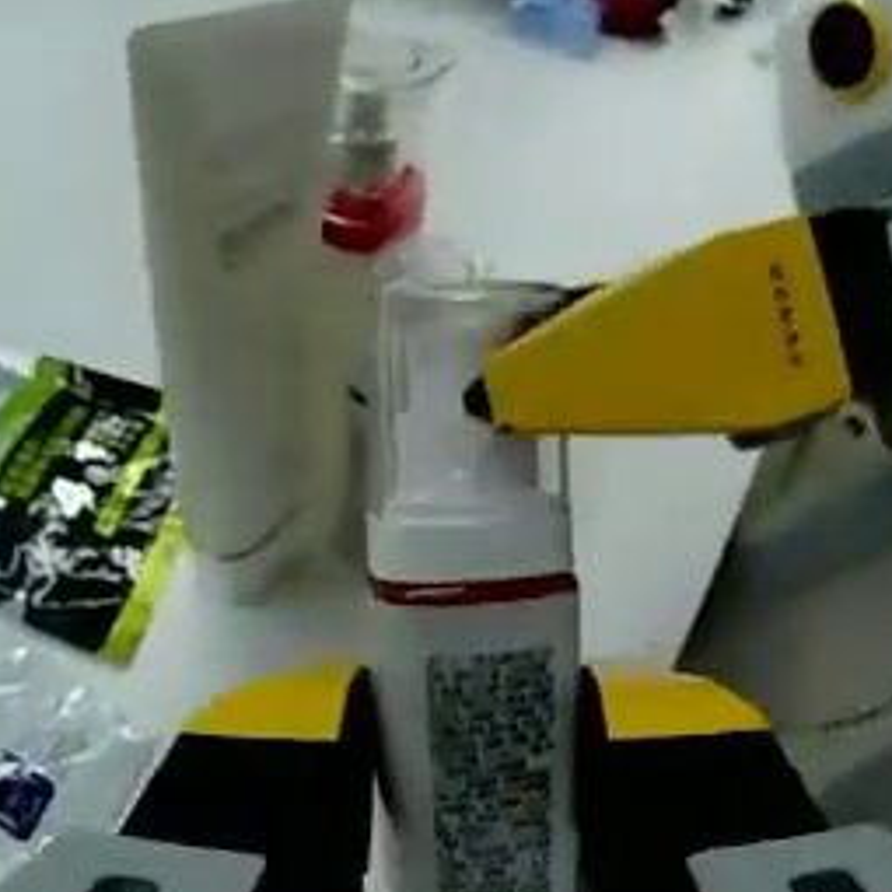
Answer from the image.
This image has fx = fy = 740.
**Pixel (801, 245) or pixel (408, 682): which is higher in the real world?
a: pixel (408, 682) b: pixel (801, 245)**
b

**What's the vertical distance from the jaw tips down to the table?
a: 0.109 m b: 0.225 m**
a

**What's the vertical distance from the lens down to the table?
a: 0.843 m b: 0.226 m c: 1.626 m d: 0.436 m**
b

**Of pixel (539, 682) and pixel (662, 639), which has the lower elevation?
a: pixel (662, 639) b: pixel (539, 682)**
a

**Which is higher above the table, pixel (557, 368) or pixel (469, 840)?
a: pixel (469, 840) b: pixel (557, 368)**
b

